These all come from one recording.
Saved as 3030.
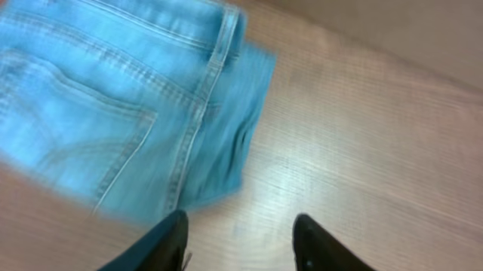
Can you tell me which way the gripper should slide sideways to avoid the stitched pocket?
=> Right.
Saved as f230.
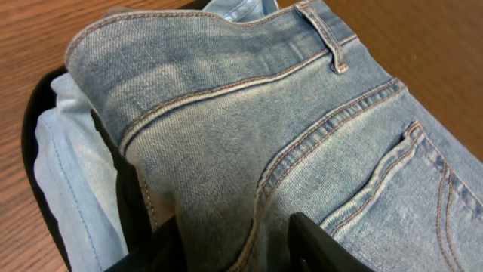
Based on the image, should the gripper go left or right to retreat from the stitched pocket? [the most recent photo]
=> Left.
